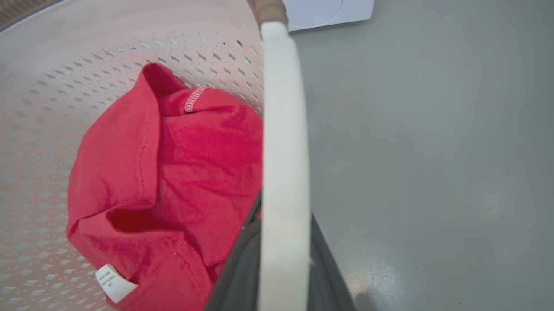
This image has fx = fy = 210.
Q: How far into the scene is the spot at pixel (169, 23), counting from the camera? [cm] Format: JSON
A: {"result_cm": 13.0}
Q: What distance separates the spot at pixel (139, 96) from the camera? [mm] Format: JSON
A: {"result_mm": 151}
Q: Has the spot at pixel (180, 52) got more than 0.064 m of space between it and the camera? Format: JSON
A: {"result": true}
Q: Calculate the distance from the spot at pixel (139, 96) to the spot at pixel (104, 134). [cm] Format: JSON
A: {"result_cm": 4.2}
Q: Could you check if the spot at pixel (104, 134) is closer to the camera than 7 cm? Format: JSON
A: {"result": false}
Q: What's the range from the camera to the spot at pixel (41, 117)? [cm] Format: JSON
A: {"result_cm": 16.9}
